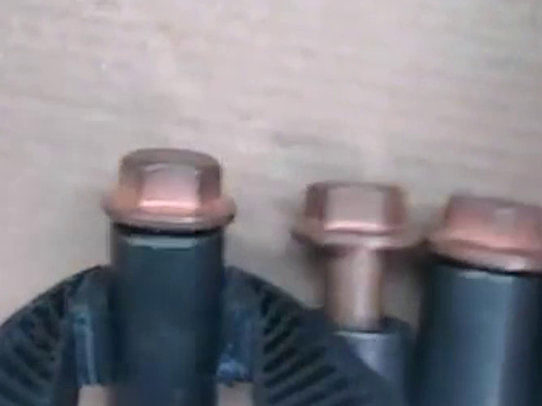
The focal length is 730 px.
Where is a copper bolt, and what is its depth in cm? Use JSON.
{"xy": [352, 221], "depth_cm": 12.1}
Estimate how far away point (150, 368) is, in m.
0.115
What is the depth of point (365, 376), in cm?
9.9
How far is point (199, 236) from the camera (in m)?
0.115
